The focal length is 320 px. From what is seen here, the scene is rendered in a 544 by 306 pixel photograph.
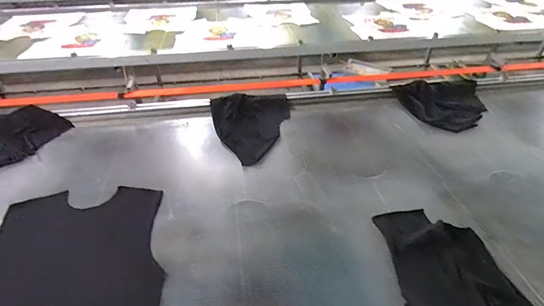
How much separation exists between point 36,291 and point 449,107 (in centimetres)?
176.7

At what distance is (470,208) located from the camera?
3.460 feet

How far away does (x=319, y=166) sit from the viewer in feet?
4.004

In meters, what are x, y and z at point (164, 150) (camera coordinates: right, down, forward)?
(-0.439, -0.010, 1.295)

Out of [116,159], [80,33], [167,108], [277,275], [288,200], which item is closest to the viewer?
[277,275]

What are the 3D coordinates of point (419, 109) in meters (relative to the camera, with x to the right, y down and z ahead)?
(0.716, -0.212, 1.540)

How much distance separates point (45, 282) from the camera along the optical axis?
2.851 feet

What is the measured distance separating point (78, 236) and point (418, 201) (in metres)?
1.090

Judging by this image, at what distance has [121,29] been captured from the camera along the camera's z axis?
246.7 cm

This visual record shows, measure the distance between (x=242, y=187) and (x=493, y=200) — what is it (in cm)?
87.3

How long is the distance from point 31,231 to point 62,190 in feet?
0.500

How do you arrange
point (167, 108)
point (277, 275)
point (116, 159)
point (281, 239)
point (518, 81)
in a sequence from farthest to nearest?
point (518, 81) → point (167, 108) → point (116, 159) → point (281, 239) → point (277, 275)

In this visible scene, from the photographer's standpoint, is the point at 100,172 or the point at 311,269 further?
the point at 100,172

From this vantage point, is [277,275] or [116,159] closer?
[277,275]

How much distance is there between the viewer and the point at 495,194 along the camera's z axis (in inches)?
44.03

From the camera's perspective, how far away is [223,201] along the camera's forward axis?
1.086 m

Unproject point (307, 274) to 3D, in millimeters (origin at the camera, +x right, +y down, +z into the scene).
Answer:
(98, 333, 873)

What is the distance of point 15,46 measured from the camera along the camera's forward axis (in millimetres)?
1749

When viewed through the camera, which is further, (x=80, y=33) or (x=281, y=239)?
(x=80, y=33)

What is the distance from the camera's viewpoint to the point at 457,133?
55.46 inches

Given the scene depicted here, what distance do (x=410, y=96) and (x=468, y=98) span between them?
302mm

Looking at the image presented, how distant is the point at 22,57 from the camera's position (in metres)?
1.671

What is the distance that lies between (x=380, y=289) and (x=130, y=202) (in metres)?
0.814
